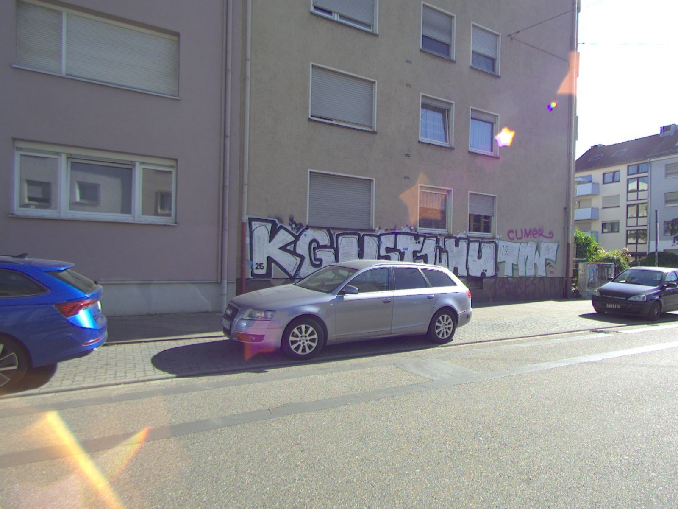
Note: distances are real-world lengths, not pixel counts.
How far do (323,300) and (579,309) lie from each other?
9.77 meters

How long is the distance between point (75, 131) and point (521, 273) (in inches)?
553

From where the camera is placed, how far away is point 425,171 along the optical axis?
513 inches

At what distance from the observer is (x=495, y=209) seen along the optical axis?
1450 centimetres

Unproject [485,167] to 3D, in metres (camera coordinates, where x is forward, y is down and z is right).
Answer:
(14.32, -2.92, 5.13)

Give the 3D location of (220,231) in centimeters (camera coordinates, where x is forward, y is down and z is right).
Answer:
(1009, -52, -278)

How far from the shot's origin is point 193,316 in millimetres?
9286

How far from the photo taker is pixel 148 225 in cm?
944

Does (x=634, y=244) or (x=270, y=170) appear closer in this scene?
(x=270, y=170)

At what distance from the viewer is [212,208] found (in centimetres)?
1008

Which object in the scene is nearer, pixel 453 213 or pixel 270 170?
pixel 270 170

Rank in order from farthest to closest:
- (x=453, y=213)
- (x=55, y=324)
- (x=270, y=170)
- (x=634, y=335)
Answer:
1. (x=453, y=213)
2. (x=270, y=170)
3. (x=634, y=335)
4. (x=55, y=324)

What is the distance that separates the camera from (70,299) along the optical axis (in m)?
5.29

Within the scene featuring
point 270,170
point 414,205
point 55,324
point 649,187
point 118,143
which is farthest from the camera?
point 649,187

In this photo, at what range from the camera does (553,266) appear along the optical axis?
16.0 metres

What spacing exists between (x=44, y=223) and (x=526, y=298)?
14063 millimetres

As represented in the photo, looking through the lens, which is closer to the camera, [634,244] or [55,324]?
[55,324]

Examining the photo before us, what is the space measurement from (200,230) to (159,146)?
6.48 ft

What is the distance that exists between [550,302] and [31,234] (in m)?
14.3

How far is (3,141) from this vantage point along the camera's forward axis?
8.38 m

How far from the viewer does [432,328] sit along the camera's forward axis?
7.65m

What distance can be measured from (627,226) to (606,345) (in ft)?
152

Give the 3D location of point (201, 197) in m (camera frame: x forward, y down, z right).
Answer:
(9.96, -1.27, -3.19)
